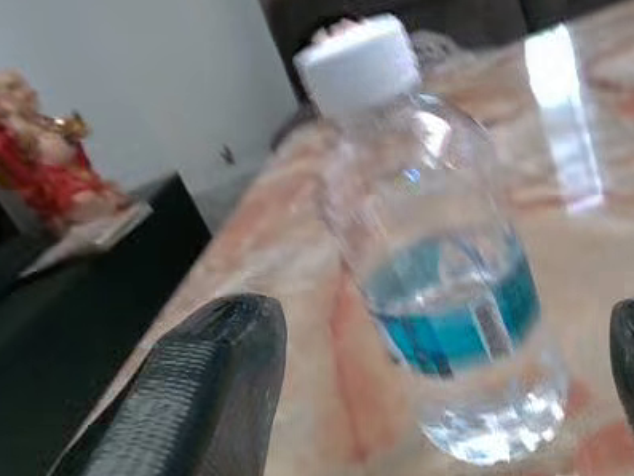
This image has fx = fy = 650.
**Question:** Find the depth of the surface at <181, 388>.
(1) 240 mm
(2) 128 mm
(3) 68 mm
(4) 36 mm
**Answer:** (3)

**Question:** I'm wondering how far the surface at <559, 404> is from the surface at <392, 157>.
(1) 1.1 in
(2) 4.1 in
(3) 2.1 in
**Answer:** (2)

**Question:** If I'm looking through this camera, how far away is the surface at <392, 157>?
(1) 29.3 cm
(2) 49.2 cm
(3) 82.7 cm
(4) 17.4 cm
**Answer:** (4)

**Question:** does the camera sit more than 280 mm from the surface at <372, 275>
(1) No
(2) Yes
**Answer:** (1)

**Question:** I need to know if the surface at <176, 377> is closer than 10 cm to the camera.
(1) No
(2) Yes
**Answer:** (2)

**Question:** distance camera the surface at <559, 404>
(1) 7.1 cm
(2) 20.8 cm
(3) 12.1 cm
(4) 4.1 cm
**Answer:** (2)

